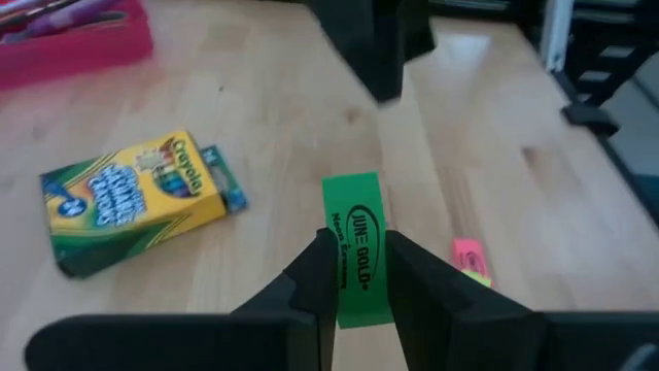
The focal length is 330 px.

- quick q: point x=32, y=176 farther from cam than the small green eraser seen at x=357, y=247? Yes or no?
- yes
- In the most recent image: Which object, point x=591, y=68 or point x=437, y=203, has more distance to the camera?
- Point x=591, y=68, it's more distant.
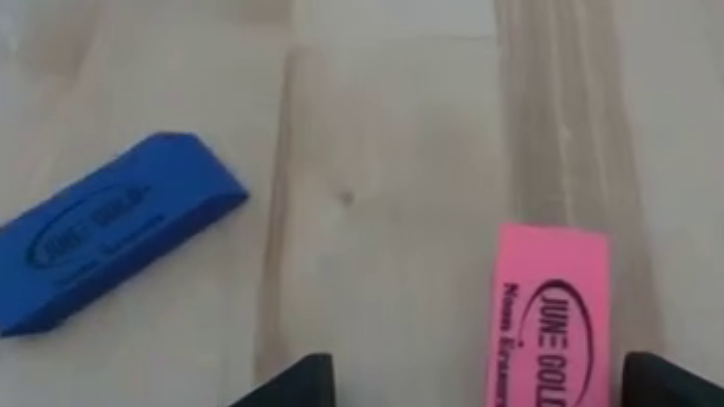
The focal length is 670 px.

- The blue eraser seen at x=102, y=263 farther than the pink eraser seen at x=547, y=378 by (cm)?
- By about 2.3 cm.
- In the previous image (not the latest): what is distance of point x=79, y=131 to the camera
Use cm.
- Looks like 27.9 cm.
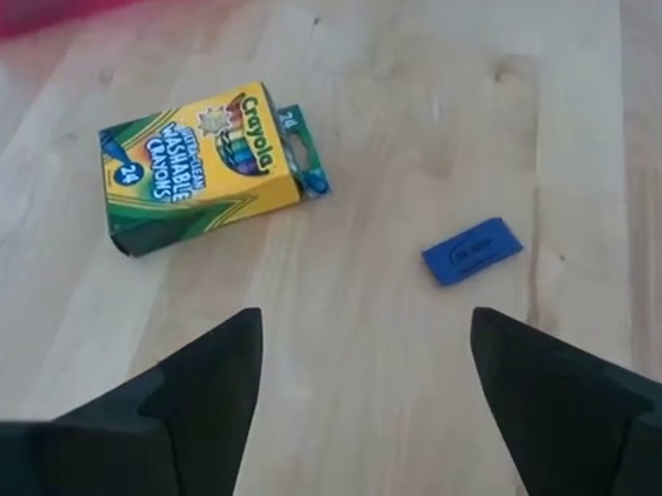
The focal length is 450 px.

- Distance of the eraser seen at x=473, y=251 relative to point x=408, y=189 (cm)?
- That's roughly 5.1 cm.
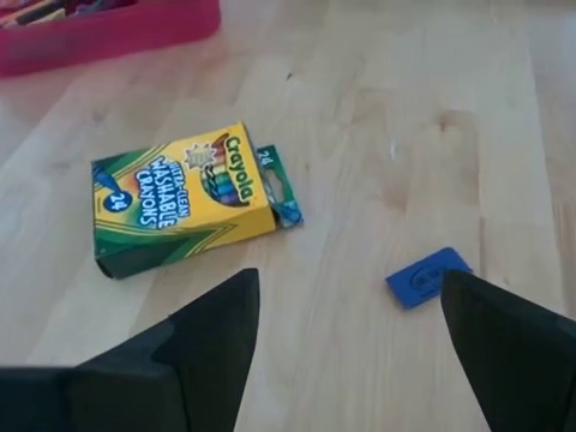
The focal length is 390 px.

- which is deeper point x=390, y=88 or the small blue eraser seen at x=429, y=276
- Point x=390, y=88 sits farther back.
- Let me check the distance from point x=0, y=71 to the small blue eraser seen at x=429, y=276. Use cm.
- 36.7 cm or so.
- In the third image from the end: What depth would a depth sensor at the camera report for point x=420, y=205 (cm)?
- It's 12.6 cm away.
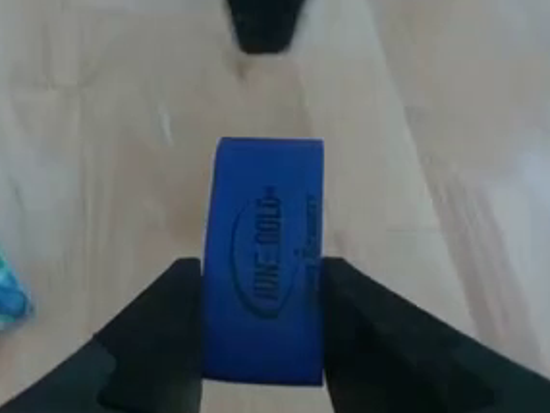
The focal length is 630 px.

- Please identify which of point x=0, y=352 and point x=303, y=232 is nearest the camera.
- Point x=303, y=232 sits closer.
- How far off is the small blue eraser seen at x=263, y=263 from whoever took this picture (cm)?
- That's 10.6 cm.
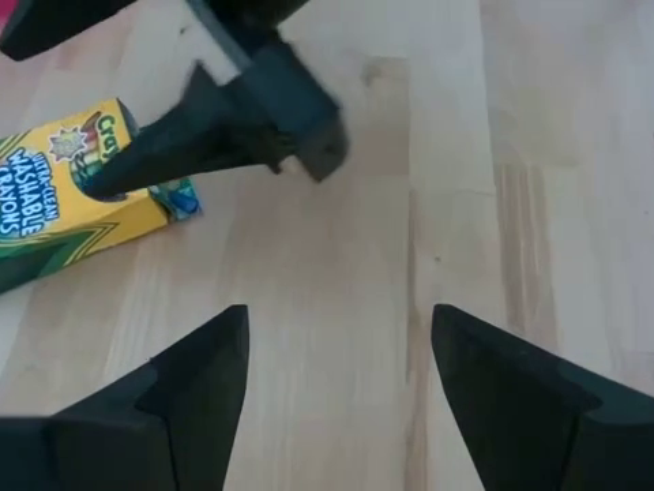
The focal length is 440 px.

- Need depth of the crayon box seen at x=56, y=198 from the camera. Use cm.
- The camera is 20.7 cm from the crayon box seen at x=56, y=198.
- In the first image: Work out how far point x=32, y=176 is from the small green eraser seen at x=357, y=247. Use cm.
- My estimate is 27.6 cm.
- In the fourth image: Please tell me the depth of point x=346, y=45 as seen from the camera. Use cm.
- I'd say 34.3 cm.
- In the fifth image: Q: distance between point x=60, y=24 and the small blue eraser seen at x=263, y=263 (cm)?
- I'd say 19.0 cm.
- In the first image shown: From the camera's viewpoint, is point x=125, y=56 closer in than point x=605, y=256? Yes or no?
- no
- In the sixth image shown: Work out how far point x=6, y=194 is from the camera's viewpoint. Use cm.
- Close to 20.6 cm.
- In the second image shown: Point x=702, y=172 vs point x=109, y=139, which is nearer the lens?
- Point x=702, y=172 is nearer the lens.
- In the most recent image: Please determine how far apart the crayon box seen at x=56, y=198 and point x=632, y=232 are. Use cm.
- Roughly 29.3 cm in a straight line.
